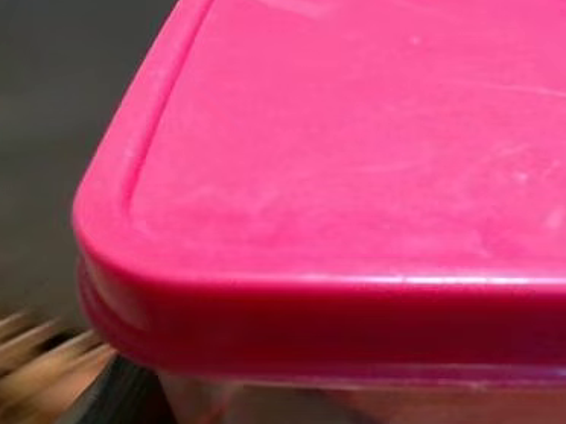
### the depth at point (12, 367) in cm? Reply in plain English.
Approximately 52 centimetres.

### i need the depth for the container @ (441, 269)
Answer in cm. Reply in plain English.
It's roughly 5 centimetres from the lens.

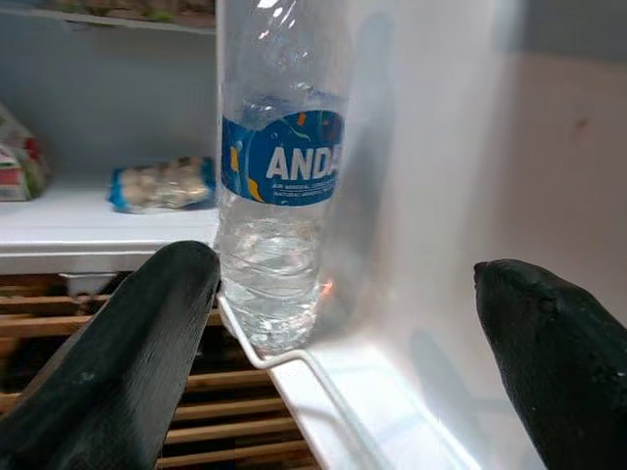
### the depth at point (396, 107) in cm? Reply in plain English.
Approximately 22 centimetres.

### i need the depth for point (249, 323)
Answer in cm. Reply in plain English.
It's roughly 24 centimetres from the lens.

